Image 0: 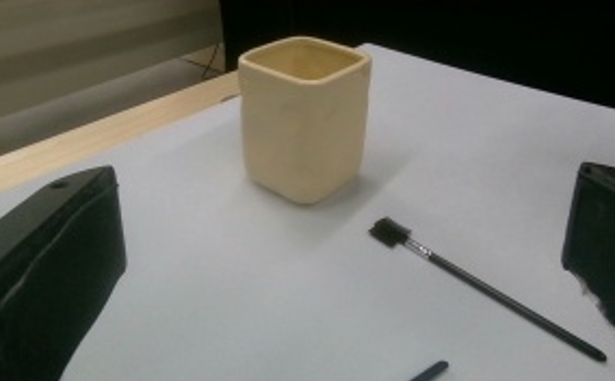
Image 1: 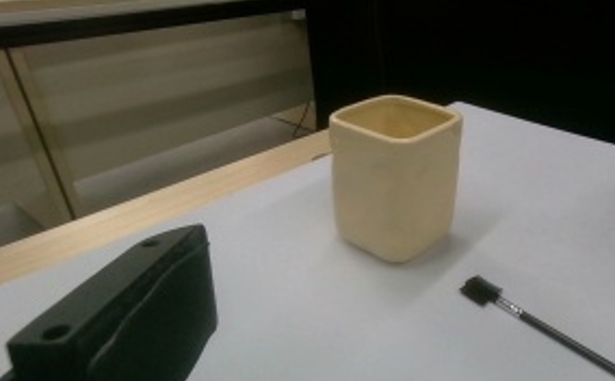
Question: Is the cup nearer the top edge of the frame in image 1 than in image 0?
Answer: no

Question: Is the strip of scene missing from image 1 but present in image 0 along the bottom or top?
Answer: bottom

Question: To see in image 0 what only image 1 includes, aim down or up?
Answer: up

